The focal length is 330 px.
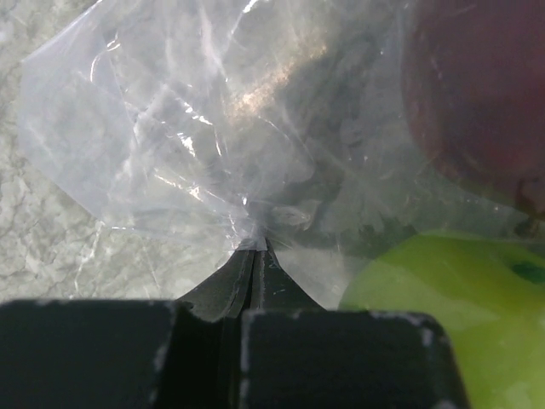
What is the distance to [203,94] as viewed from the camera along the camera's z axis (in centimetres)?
12.6

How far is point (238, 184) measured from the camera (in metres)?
0.14

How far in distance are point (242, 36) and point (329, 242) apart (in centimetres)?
8.8

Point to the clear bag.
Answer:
(255, 243)

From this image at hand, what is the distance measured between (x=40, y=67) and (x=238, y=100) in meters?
0.09

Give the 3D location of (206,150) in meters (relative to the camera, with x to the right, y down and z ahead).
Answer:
(-0.027, -0.023, 0.137)

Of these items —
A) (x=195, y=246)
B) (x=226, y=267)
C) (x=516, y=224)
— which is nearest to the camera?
(x=226, y=267)

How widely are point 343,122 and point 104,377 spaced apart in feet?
0.36

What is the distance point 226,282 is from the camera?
94 millimetres

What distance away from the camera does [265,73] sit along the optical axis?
4.66 inches

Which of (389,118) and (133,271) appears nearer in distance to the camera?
(389,118)

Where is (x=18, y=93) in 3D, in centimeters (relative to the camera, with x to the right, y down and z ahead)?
(-11.0, -4.9, 14.3)

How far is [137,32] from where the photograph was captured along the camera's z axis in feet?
0.40

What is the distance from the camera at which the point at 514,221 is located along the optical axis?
127 millimetres

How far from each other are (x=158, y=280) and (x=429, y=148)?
0.479 feet

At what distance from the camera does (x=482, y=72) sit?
4.12 inches

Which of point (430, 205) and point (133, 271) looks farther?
point (133, 271)

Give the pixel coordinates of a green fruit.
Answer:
[443, 315]

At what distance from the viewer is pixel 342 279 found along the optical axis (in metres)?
0.15
